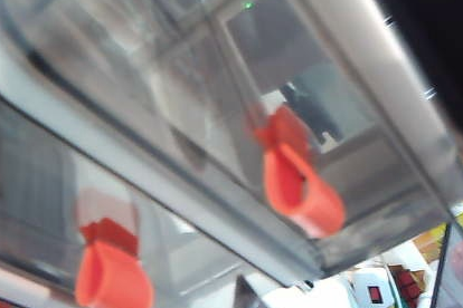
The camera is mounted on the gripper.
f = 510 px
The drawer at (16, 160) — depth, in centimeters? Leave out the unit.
10.3
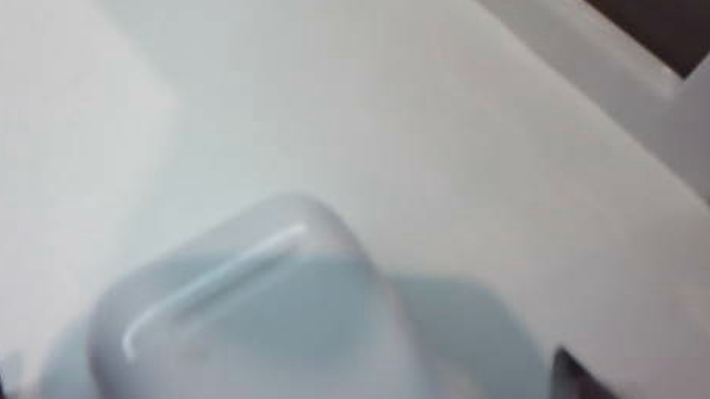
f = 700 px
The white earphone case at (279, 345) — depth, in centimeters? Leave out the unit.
9.3
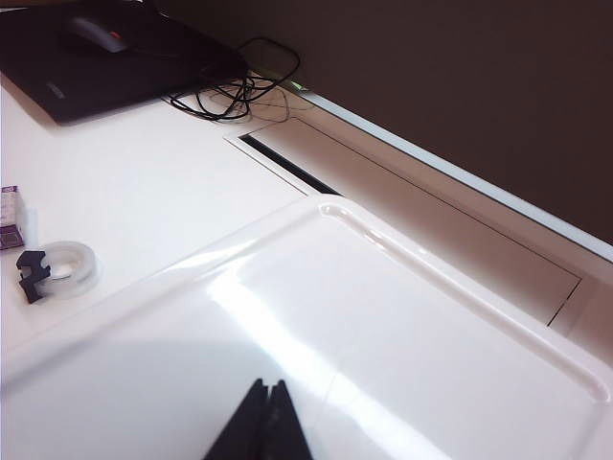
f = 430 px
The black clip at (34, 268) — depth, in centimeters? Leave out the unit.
31.7
